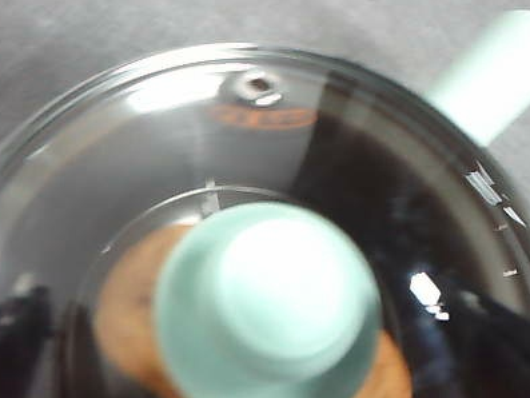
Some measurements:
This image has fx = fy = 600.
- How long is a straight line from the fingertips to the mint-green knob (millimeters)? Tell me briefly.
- Approximately 14 mm.
